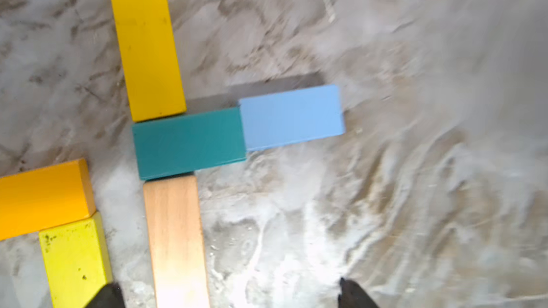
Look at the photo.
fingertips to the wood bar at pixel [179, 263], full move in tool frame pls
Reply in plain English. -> The fingertips will meet the wood bar at pixel [179, 263] after a gripper-frame move of 28 mm left, 62 mm down and 64 mm forward.
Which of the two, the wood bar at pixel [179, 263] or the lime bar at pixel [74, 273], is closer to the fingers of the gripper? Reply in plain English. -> The wood bar is the nearer one.
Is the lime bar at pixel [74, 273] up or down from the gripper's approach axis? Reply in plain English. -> In the end effector's frame, the vertical direction toward the lime bar at pixel [74, 273] is down.
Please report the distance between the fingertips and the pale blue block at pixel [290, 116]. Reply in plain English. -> 112 mm.
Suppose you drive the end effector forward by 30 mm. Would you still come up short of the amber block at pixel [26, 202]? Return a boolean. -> true
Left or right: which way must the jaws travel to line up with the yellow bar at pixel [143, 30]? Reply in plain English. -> Hmm, left.
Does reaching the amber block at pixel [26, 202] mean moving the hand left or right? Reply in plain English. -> It's left for the amber block at pixel [26, 202].
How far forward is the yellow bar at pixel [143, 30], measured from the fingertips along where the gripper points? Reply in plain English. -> Something like 116 mm.
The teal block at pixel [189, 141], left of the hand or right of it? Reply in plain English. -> Looks like left.
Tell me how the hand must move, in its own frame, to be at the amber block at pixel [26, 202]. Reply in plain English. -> Shift 105 mm left, 27 mm down and 69 mm forward.
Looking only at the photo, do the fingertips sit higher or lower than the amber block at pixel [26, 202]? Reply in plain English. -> In the photo, the fingertips appear lower than the amber block at pixel [26, 202].
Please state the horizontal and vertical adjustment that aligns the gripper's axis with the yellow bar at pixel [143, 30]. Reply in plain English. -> Aligning the claw with the yellow bar at pixel [143, 30] in gripper coordinates takes 48 mm left and 44 mm up.
